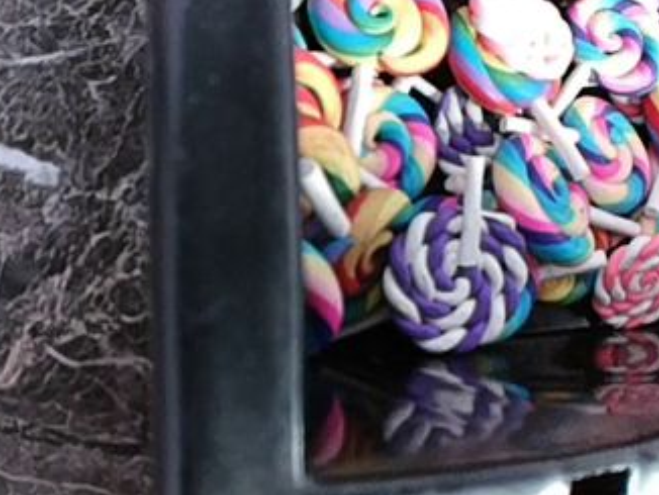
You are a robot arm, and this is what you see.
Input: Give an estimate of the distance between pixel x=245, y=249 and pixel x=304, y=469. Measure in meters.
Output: 0.015 m
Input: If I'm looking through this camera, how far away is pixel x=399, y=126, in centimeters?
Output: 12.1 cm
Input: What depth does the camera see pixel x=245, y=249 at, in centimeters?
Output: 4.4 cm
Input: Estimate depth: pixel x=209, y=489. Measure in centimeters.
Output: 4.3 cm
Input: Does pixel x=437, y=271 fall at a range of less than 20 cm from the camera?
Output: yes
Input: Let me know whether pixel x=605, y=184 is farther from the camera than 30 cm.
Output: no
